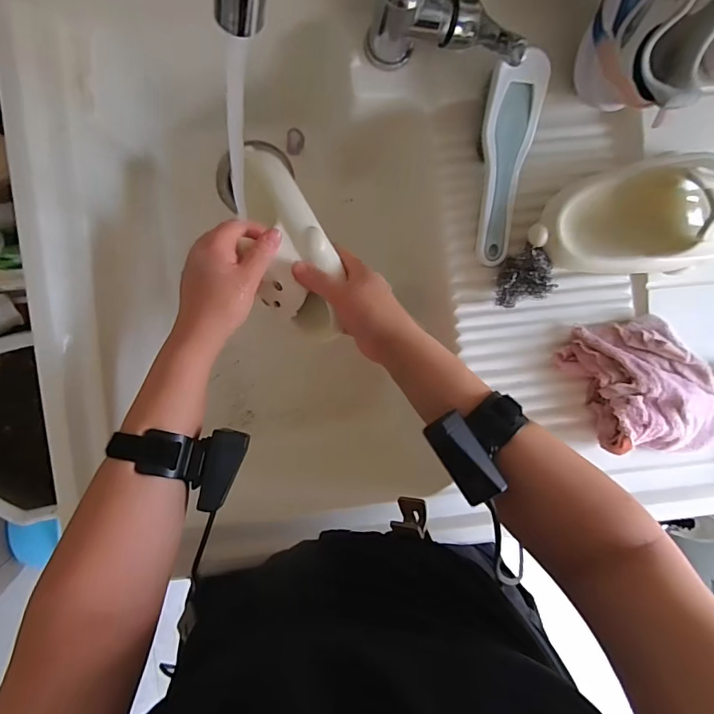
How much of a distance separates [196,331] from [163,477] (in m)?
0.126

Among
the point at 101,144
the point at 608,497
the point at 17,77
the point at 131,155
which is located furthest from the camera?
the point at 131,155

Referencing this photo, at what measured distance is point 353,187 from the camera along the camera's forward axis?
0.659 meters

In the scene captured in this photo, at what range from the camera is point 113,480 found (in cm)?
33.8

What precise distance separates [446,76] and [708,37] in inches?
8.27

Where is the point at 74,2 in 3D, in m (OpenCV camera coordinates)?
(-0.268, -0.335, 0.408)

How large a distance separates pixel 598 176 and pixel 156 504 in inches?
19.09

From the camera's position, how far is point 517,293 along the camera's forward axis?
45.8cm

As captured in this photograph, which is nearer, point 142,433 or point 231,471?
point 142,433

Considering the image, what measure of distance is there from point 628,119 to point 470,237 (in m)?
0.204

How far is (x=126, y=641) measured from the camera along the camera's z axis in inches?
11.67

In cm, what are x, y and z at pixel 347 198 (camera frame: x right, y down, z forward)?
(-1.7, -23.8, 66.8)

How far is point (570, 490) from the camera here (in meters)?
0.347

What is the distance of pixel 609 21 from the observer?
0.393 m

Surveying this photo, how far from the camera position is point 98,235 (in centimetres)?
43.8

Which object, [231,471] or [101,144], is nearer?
[231,471]

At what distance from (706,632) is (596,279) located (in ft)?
1.149

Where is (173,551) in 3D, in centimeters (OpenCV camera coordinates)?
(-15.1, 15.9, 35.7)

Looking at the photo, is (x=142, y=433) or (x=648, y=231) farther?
(x=648, y=231)

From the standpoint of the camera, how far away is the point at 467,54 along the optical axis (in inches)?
17.33

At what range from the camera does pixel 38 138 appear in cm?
39.9

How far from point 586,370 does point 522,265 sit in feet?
0.410

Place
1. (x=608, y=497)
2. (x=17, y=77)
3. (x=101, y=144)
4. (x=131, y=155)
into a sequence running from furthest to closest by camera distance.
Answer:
(x=131, y=155)
(x=101, y=144)
(x=17, y=77)
(x=608, y=497)
